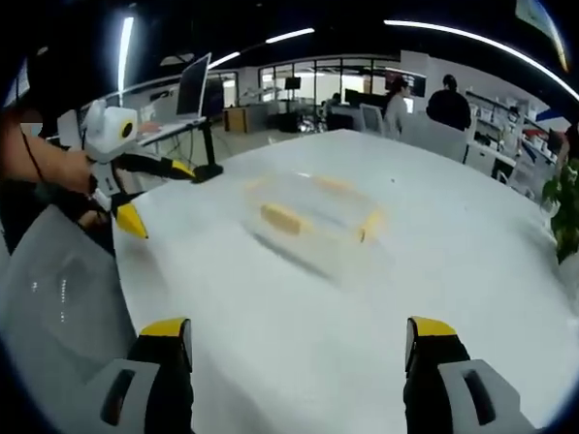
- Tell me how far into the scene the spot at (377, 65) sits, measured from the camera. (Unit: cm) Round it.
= 376
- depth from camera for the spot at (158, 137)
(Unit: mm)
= 519
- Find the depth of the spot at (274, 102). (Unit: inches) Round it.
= 192
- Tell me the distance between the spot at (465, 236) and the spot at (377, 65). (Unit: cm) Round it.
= 552
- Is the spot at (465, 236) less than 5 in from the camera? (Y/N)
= N.
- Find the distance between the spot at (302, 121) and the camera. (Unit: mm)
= 4920
